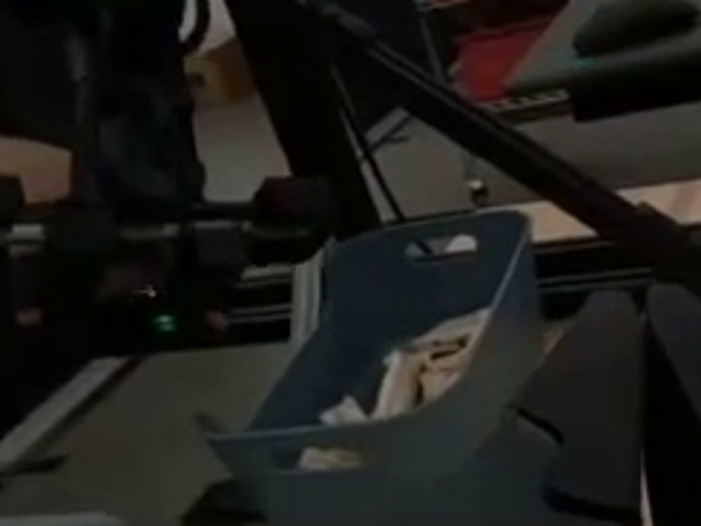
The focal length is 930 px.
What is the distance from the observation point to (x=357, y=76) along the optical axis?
0.574 meters

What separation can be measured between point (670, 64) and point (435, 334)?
1.243ft

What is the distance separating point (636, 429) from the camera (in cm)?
7.0

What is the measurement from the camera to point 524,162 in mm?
546

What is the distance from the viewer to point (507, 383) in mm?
470

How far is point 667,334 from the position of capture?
8.7 centimetres

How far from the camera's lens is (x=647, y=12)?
84.3 cm

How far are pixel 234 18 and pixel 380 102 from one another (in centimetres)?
10.1

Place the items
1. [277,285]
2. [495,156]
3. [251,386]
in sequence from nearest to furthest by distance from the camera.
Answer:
1. [495,156]
2. [251,386]
3. [277,285]

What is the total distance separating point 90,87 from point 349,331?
23.4cm

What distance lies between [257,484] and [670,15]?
60.8 cm

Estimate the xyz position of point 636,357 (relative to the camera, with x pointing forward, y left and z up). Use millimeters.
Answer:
(83, -26, -9)

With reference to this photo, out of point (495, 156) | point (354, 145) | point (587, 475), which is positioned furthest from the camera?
point (354, 145)

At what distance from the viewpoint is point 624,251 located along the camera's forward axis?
558 millimetres

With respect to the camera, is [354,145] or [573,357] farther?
[354,145]

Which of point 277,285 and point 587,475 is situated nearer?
point 587,475

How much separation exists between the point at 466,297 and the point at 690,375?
0.516 m

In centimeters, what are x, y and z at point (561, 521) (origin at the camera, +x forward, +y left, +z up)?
(5.8, -1.3, -1.6)

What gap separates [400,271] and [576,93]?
351 millimetres

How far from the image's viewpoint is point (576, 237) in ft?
2.101

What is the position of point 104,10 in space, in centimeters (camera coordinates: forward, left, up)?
(41.4, 10.3, 10.8)

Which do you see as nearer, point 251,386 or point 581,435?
point 581,435

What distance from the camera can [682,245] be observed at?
0.532 meters
